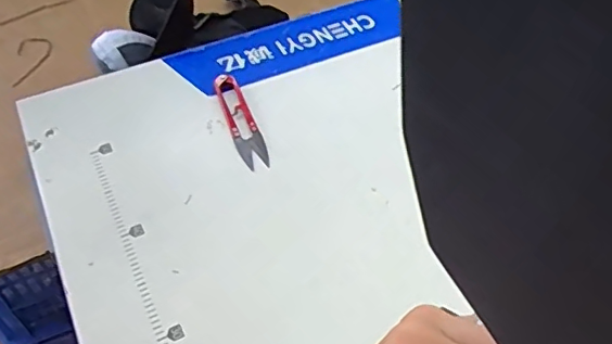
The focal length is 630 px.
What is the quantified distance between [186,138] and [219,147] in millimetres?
31

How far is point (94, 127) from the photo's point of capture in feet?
1.88

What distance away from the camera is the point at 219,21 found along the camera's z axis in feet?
2.70

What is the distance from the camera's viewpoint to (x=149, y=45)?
26.50 inches

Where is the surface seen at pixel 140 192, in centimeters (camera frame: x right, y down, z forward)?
(-14.5, 1.8, 54.7)

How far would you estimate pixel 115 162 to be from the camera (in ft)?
1.86

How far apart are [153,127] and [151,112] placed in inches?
0.88

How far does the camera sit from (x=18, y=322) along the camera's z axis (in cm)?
89.3

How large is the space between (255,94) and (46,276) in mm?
457

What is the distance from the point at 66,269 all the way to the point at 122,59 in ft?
0.76

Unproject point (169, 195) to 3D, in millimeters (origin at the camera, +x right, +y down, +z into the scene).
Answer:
(-116, 20, 532)

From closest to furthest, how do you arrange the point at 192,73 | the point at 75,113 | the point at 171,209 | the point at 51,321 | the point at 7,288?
the point at 171,209
the point at 75,113
the point at 192,73
the point at 7,288
the point at 51,321

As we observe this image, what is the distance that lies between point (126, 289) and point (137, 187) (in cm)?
14.6

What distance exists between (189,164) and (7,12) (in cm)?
49.7

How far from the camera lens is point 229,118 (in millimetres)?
592

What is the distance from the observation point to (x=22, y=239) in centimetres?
67.1

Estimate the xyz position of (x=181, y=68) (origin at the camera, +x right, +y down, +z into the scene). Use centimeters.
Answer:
(-13.0, -10.7, 65.3)

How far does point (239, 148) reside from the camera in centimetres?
57.2

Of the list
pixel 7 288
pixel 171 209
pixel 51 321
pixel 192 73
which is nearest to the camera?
pixel 171 209

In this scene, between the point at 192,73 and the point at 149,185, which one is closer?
the point at 149,185

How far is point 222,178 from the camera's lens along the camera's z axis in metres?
0.54

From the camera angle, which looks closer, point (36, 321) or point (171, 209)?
point (171, 209)

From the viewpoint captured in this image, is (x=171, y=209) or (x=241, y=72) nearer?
(x=171, y=209)
